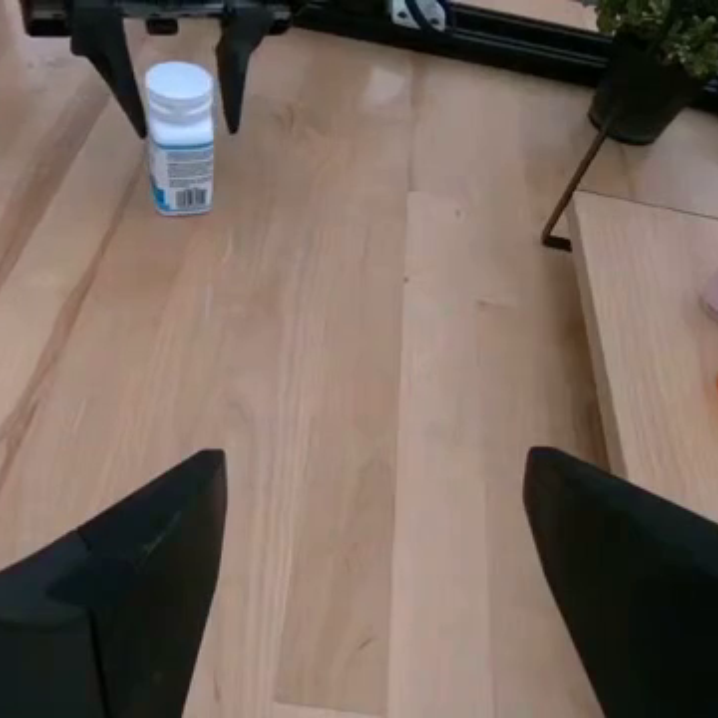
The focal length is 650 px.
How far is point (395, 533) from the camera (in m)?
0.316
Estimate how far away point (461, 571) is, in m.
0.310
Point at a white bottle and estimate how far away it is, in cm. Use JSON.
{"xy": [178, 80], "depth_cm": 37.2}
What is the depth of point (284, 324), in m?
0.384
